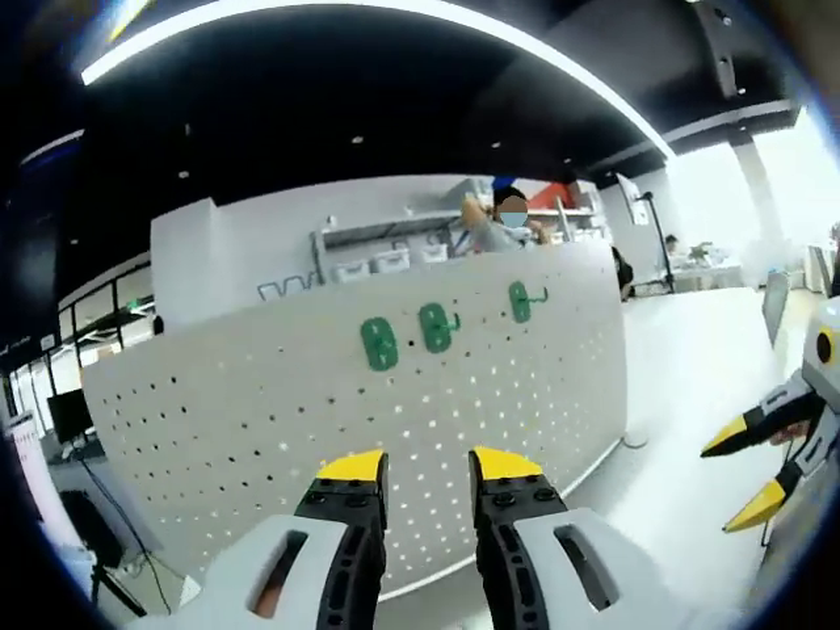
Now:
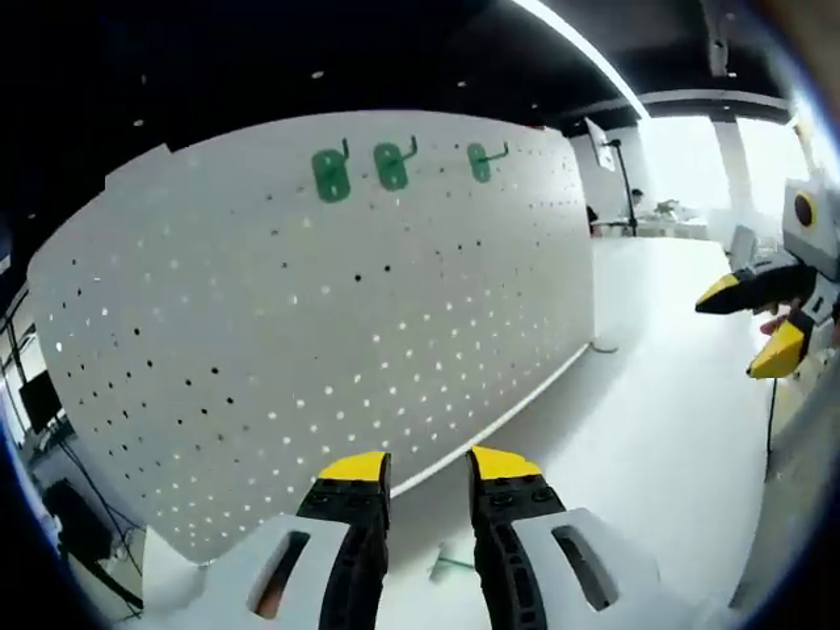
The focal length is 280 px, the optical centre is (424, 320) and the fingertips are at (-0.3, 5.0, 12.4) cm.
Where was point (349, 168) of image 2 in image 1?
[397, 335]
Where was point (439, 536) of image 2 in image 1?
[460, 616]
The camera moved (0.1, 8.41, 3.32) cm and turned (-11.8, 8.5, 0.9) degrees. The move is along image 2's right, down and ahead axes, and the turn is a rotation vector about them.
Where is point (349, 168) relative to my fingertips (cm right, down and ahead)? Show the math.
Same point in image 1: (397, 335)
Lens distortion: too large to triangulate
Depth ≈ 18.7 cm
Right of the camera ≈ -5.8 cm
Down from the camera ≈ -11.7 cm
From the fingertips = (right, down, depth) - fingertips = (-5.8, -11.7, 18.7) - (-0.3, 5.0, 12.4) = (-5.5, -16.7, 6.3) cm
If I closed now, would that point be between the fingertips? no
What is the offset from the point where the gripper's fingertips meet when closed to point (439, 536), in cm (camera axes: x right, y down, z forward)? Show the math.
Same point in image 1: (460, 616)
Lens distortion: too large to triangulate
Depth ≈ 20.4 cm
Right of the camera ≈ 1.4 cm
Down from the camera ≈ 20.1 cm
From the fingertips = (right, down, depth) - fingertips = (1.4, 20.1, 20.4) - (-0.3, 5.0, 12.4) = (1.7, 15.1, 8.0) cm
If I closed now, would that point be between the fingertips? no
